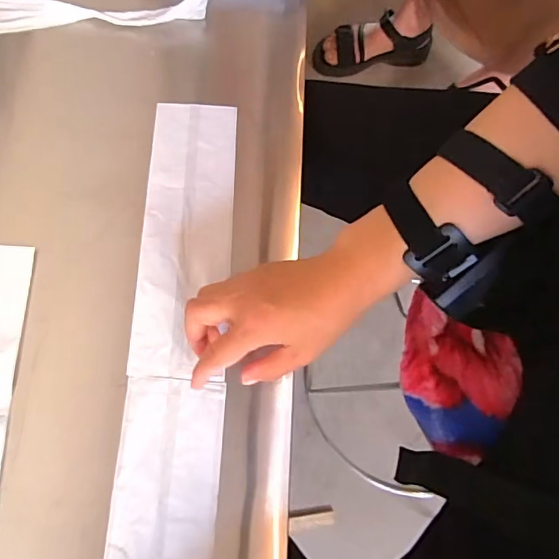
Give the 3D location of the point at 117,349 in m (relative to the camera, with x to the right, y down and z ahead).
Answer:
(-0.134, 0.057, 0.384)

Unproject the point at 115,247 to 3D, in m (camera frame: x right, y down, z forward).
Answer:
(-0.143, -0.028, 0.395)

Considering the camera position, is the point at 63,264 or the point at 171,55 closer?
the point at 63,264

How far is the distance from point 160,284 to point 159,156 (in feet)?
0.393

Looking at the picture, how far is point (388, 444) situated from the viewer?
0.869 m

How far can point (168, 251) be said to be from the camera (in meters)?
0.404

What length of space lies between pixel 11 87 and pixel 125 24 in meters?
0.131

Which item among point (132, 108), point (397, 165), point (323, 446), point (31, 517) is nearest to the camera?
point (31, 517)

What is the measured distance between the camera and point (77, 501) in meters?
0.356

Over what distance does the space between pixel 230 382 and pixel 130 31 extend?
36.1 centimetres

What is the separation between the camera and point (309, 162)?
20.28 inches

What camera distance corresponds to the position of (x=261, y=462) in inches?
14.99

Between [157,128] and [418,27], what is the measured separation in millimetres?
756

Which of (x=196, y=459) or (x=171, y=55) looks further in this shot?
(x=171, y=55)

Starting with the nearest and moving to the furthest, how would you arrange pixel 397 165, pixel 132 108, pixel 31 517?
pixel 31 517 < pixel 132 108 < pixel 397 165

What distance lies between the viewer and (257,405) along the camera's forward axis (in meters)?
0.389

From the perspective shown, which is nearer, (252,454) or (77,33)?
(252,454)

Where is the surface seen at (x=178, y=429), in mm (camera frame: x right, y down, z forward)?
(-81, 114, 375)

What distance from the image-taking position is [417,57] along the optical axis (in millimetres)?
1023

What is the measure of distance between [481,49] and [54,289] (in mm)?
821

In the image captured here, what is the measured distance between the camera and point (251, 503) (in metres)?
0.373

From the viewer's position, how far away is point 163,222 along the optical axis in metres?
0.408

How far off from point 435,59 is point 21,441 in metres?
1.034
